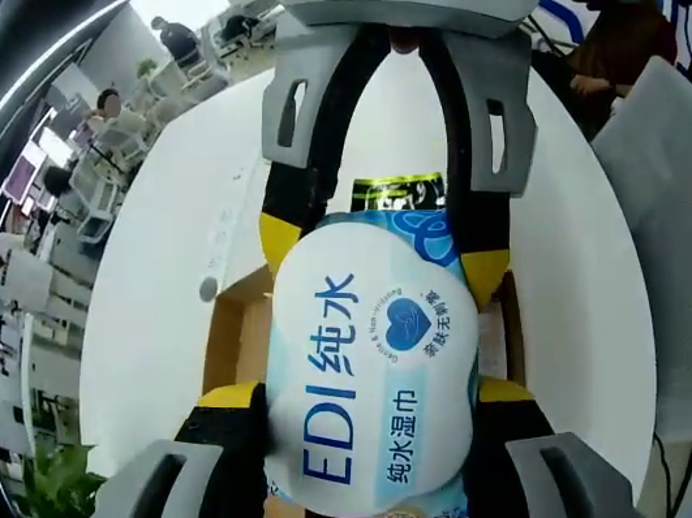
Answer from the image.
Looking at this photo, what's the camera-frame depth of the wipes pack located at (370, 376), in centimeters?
8.1 cm
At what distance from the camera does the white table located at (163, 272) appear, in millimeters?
440 mm
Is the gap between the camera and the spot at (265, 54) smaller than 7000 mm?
Yes
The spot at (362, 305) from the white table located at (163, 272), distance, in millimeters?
496 mm
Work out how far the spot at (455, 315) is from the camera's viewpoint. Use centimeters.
8.2 cm
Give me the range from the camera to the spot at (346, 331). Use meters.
0.088 m
